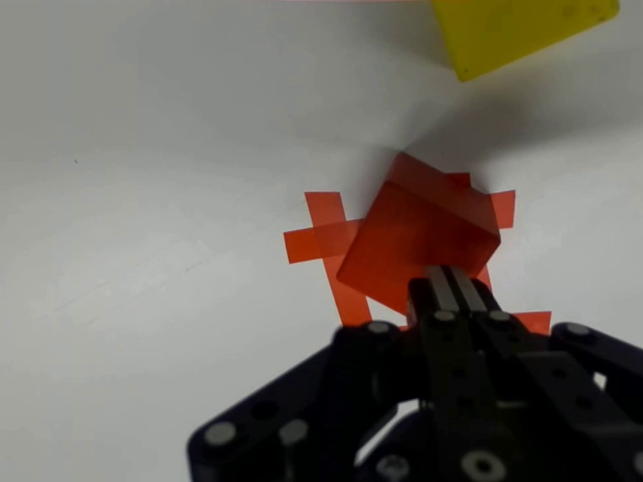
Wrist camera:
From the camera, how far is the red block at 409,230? The depth is 0.176 m.
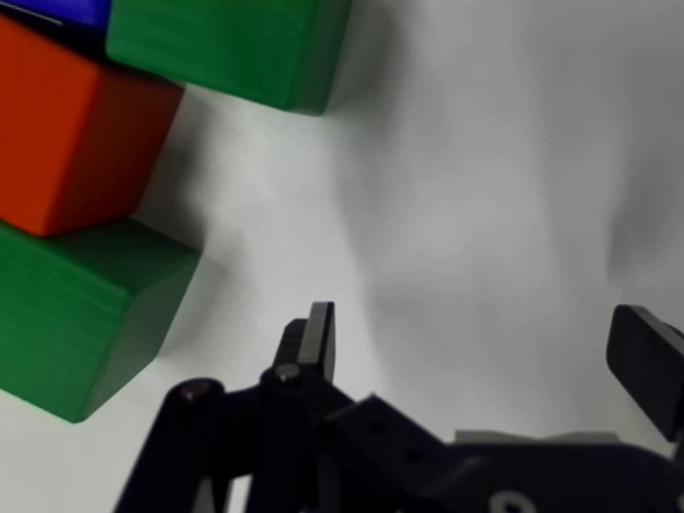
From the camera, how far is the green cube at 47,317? The depth is 0.151 m.
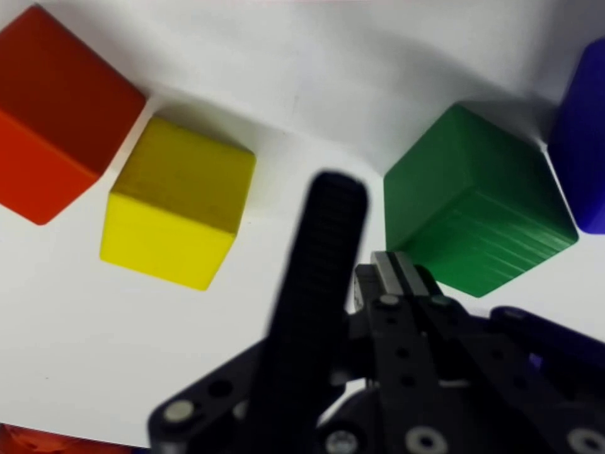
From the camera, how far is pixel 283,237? The depth is 0.251 m.
